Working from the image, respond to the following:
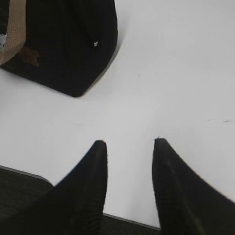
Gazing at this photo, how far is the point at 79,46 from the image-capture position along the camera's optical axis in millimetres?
361

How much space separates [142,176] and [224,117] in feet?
0.56

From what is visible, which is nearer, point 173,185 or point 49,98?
point 173,185

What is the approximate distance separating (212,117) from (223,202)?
34.7 centimetres

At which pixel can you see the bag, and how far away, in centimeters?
[64,44], 34.4 centimeters

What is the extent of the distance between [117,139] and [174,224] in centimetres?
29.7

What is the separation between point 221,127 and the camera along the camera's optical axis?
1.246 ft

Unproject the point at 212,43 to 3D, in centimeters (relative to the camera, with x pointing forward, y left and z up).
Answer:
(48.5, -19.8, 15.3)

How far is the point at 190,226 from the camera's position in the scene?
0.06 metres

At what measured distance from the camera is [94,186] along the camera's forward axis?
82 mm

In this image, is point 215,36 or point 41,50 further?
point 215,36

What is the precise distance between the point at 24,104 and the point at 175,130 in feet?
0.83

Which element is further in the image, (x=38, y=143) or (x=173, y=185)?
(x=38, y=143)

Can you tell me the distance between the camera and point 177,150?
1.186 ft

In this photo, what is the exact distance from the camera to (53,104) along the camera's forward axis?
0.41m

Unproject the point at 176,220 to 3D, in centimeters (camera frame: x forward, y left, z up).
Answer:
(7.4, -1.8, -3.2)

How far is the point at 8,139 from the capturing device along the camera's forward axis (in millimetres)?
382

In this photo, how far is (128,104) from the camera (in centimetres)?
40.9
